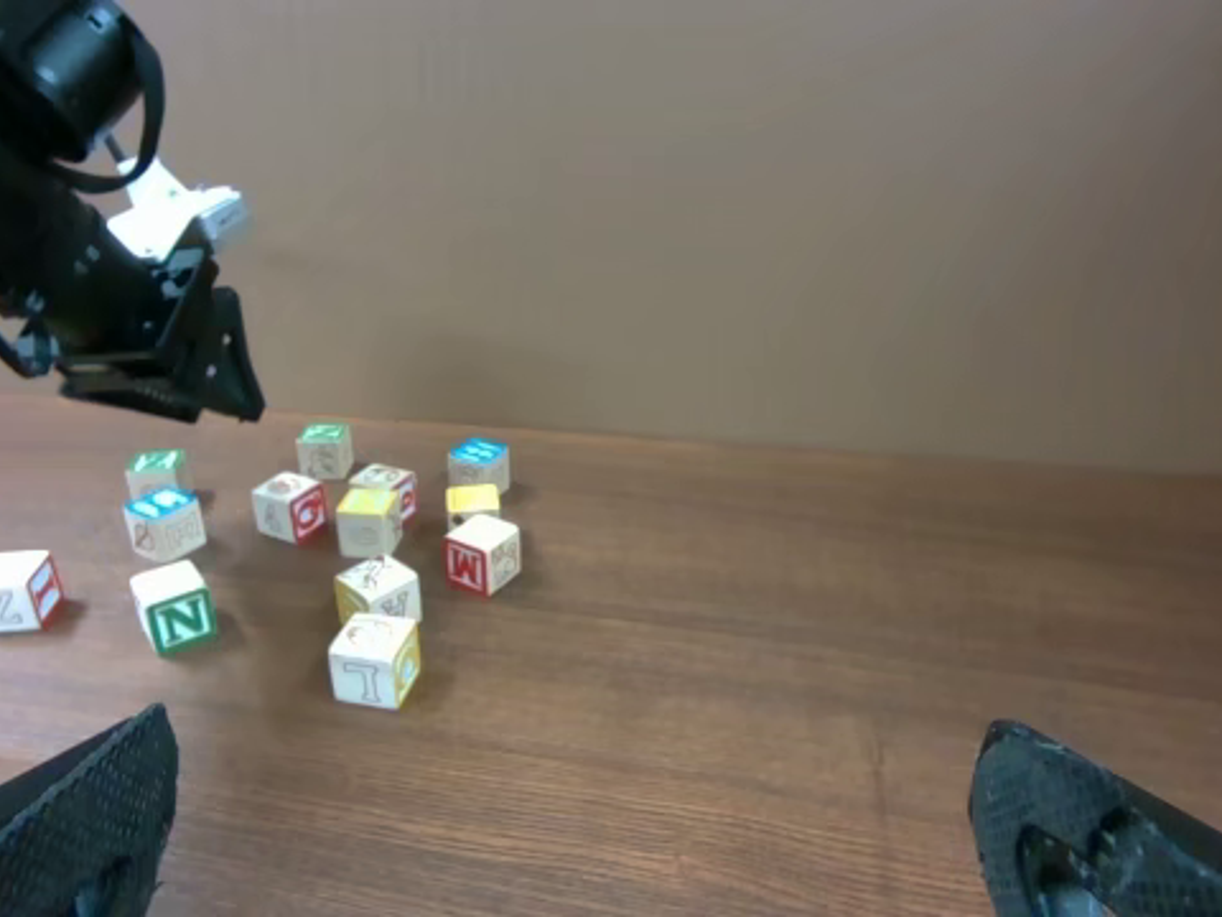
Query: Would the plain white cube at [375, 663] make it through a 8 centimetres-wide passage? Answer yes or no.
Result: Yes
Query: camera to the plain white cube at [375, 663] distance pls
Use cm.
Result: About 35.7 centimetres
